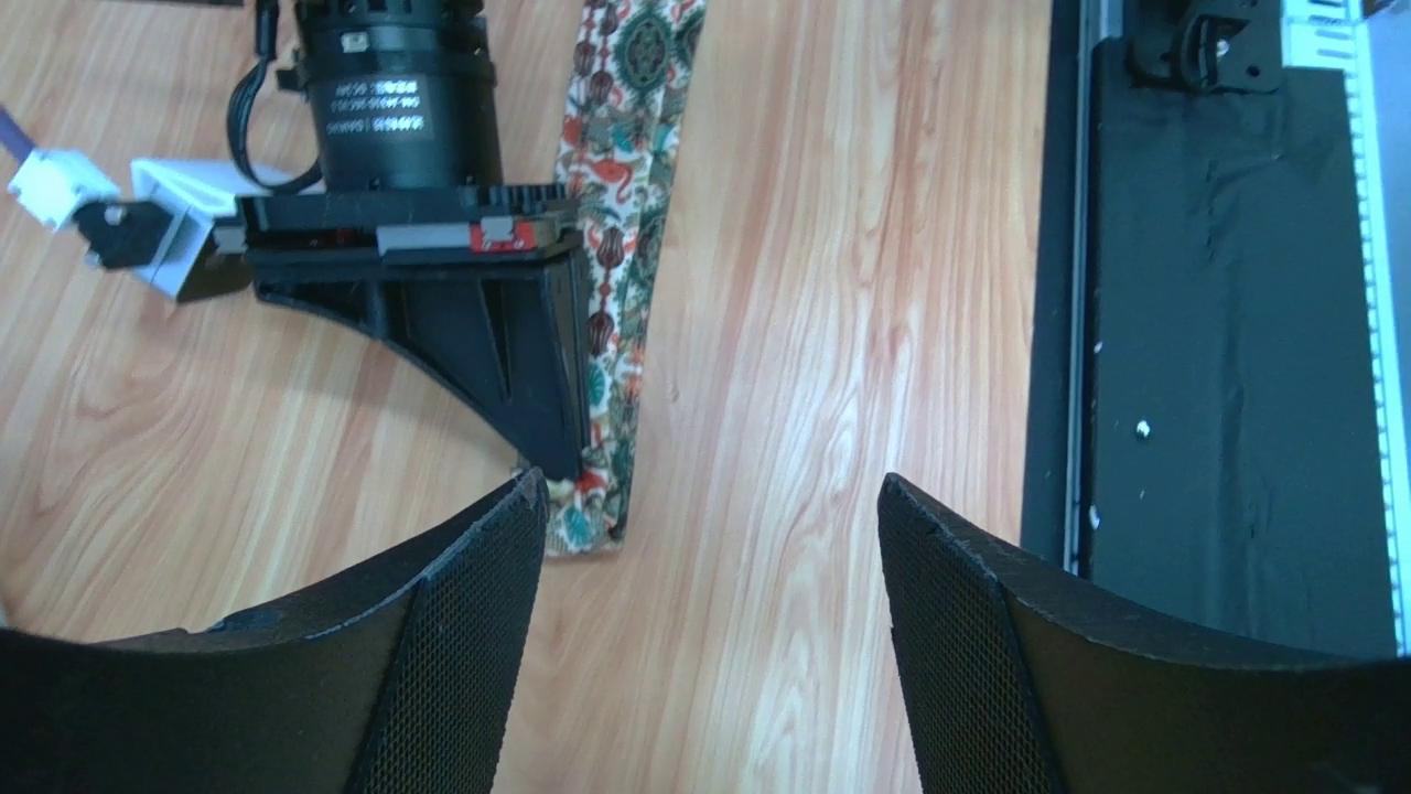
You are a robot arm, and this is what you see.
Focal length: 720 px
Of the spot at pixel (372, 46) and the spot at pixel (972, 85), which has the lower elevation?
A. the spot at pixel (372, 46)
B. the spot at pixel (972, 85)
B.
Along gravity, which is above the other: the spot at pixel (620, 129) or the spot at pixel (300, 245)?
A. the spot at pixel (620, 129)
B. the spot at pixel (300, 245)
B.
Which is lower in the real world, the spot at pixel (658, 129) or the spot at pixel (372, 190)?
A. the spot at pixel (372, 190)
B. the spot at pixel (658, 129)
B.
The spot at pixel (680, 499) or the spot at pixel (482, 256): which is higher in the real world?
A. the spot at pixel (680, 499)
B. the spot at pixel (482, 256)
B.
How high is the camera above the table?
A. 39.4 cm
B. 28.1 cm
B.
